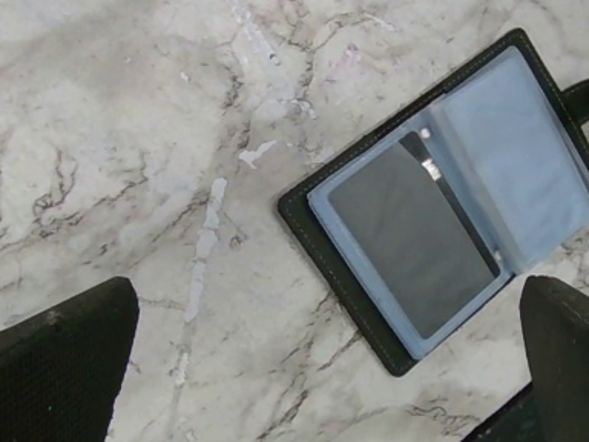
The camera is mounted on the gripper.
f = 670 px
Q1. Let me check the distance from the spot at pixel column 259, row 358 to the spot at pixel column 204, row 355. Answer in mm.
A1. 24 millimetres

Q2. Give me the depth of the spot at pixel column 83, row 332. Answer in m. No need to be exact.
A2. 0.12 metres

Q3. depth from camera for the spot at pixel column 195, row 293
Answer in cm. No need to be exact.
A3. 29 centimetres

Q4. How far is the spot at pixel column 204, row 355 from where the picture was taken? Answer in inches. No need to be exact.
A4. 12 inches

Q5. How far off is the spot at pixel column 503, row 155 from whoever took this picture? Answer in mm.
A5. 317 millimetres

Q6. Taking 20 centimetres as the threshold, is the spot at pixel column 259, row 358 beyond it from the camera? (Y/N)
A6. Y

